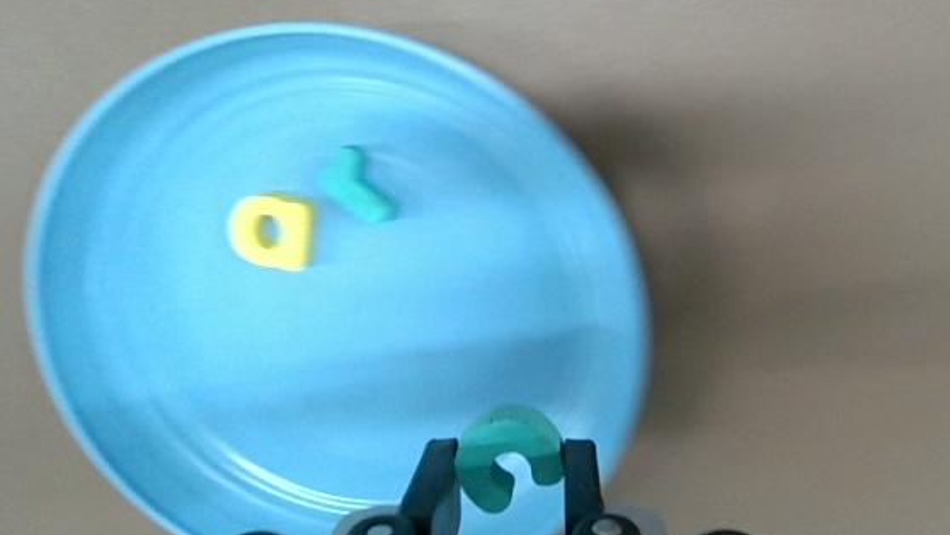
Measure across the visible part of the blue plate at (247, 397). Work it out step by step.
Actual size ~ 19.3 cm
Opposite edges: (36, 350), (612, 203)
Size in pixels = sqrt((612 - 36)**2 + (350 - 203)**2) = 594 px
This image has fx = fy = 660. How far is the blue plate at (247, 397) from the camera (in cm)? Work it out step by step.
Depth = focal length * actual size / size in pixels = 660 * 19.3 / 594 = 21.4 cm
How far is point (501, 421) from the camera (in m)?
0.148
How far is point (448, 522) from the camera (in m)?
0.147
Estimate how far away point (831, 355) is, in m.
0.230
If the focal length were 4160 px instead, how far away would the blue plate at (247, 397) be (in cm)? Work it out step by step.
Depth = focal length * actual size / size in pixels = 4160 * 19.3 / 594 = 135.2 cm
